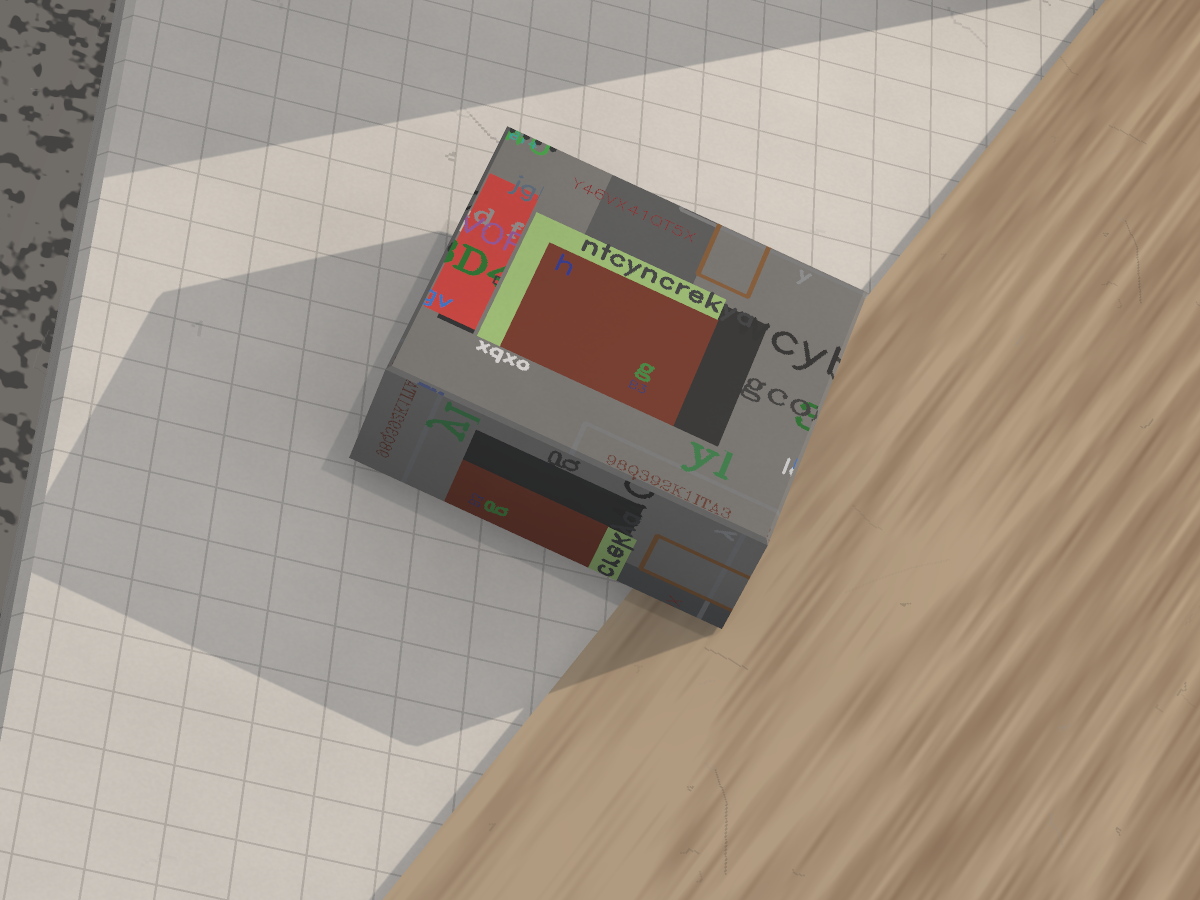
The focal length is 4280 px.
Input: How long would a straight line from the point at <744, 415> to the box at <611, 378> be (millimeters)?
Output: 26 mm
Input: Estimate the distance from the camera to the box at <611, 378>. In millimeters, please.
Output: 805 mm
Input: Give me the range from the camera to the point at <741, 246>. In millimeters, please.
Output: 836 mm
Input: Tell me the distance between the point at <641, 554> and the point at <1020, 789>. In millimeters, please.
Output: 85 mm
